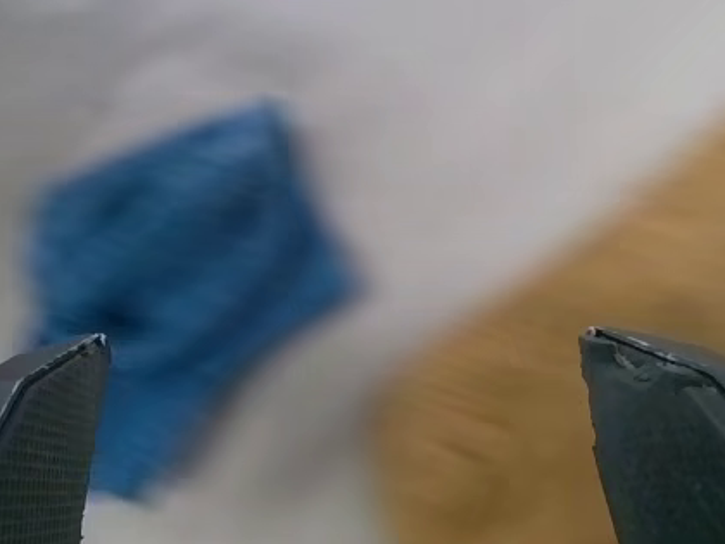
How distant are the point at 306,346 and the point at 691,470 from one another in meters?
0.11

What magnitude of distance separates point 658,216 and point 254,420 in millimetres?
109

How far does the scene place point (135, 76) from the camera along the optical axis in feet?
0.83

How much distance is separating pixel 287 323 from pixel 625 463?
0.323ft

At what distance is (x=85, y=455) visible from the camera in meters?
0.09

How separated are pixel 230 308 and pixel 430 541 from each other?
0.07 meters

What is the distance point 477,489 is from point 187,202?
0.10m

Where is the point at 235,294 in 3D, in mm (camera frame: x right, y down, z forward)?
(-32, 6, 167)

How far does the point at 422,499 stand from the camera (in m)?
0.14

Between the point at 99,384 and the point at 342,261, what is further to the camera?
the point at 342,261

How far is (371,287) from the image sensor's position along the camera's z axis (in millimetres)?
181

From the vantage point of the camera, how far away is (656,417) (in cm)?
8.4

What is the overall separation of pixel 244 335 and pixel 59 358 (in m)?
0.09

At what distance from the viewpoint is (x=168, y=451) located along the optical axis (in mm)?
155

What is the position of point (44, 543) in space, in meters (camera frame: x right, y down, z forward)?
(-0.035, 0.030, 0.070)

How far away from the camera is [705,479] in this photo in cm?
7.3

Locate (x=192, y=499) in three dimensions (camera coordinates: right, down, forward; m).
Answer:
(-0.040, 0.053, 0.154)

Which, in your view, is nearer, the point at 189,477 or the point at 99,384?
the point at 99,384

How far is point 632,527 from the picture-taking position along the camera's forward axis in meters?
0.09

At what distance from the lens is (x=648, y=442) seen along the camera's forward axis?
3.36 inches
